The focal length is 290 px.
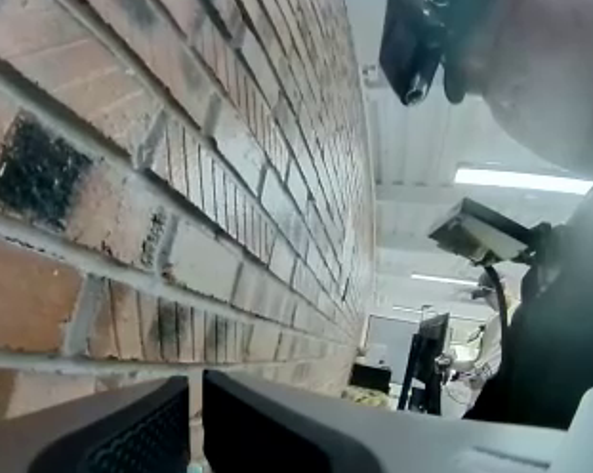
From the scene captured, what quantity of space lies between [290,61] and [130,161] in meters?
0.37

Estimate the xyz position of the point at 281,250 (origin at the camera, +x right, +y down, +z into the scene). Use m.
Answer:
(-0.021, 0.021, 0.426)

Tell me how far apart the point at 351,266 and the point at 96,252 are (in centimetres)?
128.7

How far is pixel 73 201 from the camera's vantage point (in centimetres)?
11.4

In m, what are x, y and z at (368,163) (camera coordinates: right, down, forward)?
(0.483, -0.471, 1.936)

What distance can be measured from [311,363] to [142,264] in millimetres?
702

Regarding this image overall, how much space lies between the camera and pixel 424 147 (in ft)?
8.38

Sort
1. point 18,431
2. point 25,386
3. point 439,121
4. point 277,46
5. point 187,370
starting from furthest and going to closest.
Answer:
1. point 439,121
2. point 277,46
3. point 187,370
4. point 25,386
5. point 18,431

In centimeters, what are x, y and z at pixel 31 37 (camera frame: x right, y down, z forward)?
(-11.3, -9.7, 7.8)

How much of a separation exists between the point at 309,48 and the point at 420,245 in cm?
418.1

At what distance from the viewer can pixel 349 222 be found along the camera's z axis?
1167 millimetres

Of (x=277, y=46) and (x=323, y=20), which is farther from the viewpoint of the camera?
(x=323, y=20)

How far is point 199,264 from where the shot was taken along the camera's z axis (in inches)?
9.07

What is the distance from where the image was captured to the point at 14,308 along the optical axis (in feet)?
0.28

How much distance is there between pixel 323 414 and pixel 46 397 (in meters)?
0.14

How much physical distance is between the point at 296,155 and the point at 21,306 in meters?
0.43

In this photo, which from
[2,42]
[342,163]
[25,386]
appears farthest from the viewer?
[342,163]

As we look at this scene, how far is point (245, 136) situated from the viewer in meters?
0.29

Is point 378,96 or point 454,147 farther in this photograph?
point 454,147

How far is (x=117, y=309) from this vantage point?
0.15 m

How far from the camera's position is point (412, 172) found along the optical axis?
295.3cm

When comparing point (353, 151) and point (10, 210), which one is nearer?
point (10, 210)

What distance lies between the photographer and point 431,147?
99.75 inches
